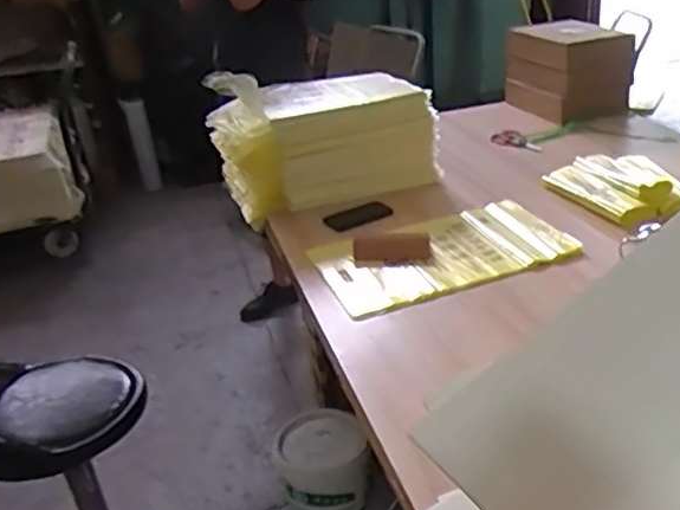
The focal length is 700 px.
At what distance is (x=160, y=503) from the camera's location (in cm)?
208.0

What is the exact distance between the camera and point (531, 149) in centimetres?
205.0

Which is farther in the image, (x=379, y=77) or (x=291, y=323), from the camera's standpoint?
(x=291, y=323)

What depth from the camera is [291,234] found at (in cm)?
173.0

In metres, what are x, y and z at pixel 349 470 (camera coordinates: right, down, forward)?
(0.028, 0.572, 1.863)

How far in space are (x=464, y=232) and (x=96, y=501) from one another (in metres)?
1.033

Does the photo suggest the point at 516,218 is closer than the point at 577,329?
No

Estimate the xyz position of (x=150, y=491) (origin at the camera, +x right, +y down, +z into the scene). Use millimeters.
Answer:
(-544, 692, 2128)

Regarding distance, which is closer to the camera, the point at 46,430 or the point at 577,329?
the point at 577,329

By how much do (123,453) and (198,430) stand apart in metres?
0.257

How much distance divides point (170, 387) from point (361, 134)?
117.4 centimetres

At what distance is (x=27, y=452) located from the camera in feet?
4.943

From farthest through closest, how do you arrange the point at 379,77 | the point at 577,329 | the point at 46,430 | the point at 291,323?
the point at 291,323 > the point at 379,77 > the point at 46,430 > the point at 577,329

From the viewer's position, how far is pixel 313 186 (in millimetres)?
1667

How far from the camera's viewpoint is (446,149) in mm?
2105

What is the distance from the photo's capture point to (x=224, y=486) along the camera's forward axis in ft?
6.762

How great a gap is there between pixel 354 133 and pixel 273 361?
1077 millimetres

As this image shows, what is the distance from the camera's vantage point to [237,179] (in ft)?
5.956

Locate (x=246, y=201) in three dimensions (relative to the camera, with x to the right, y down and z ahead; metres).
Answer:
(-0.216, -0.127, 1.735)

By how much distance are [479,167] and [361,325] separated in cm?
94.5

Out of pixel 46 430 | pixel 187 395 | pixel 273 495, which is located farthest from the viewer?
pixel 187 395

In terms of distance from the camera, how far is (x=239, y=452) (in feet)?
6.888

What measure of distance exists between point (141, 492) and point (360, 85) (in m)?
1.325
